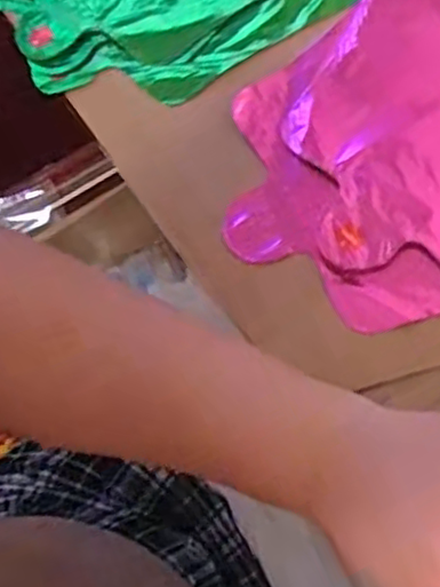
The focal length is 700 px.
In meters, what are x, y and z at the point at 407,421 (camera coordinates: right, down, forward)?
(0.077, 0.052, 0.281)

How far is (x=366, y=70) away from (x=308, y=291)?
144 millimetres

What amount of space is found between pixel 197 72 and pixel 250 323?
166mm

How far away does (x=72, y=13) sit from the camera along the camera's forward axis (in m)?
0.457

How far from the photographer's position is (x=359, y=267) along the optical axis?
35.1 cm

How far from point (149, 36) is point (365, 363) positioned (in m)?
0.251

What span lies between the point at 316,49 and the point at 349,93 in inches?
1.68

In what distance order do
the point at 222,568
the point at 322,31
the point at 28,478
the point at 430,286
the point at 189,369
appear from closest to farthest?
the point at 189,369 < the point at 430,286 < the point at 322,31 < the point at 222,568 < the point at 28,478

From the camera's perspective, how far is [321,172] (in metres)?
0.374

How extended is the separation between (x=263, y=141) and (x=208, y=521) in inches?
11.60

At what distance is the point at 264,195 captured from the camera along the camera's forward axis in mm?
376

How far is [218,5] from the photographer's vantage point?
43.8cm

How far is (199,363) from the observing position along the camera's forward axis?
0.995 feet

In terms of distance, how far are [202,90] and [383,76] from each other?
0.108 m

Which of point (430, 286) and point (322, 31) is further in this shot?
point (322, 31)

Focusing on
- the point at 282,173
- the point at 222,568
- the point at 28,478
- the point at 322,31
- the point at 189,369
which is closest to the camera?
the point at 189,369

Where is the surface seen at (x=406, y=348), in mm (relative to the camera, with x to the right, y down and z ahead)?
(92, 27, 335)

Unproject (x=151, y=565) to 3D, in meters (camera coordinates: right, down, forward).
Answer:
(-0.040, 0.165, 0.445)

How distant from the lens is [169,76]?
43.2cm

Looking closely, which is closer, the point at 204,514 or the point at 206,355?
the point at 206,355

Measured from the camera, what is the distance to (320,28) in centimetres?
42.3

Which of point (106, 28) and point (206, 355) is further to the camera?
point (106, 28)

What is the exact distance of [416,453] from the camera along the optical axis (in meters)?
0.269
